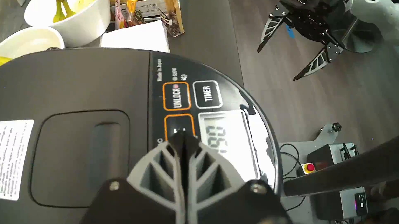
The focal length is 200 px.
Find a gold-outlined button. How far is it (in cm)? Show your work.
Position in the image: (179, 123)
Endpoints: (165, 127), (194, 122)
Span in pixels = √((194 − 165)² + (127 − 122)²) = 29 px
True span ≈ 1.8 cm
Distance = focal length × true span ÷ span in pixels = 200 × 1.8 ÷ 29 = 12.4 cm
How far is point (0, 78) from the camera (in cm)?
14.8
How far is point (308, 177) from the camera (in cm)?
79.3
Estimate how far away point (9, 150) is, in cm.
11.0
